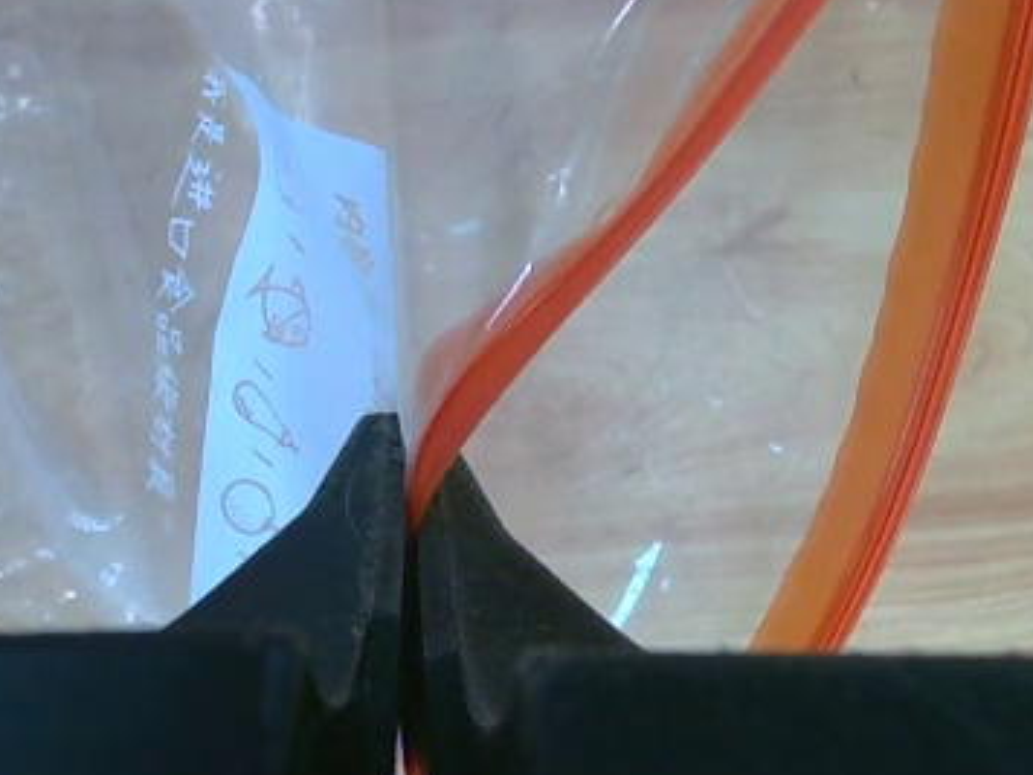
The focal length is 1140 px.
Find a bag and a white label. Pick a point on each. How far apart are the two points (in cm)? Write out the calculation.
Bag: at (175, 33), depth ~ 27.2 cm
White label: at (303, 349), depth ~ 28.9 cm
Gap across the image ~ 8.2 cm
Depth gap = 28.9 - 27.2 = 1.7 cm
Total distance = sqrt(gap across the image**2 + depth gap**2) = sqrt(8.2**2 + 1.7**2) = 8.4 cm
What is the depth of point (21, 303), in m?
0.279
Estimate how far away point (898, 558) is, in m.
0.302
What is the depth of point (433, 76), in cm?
27.7
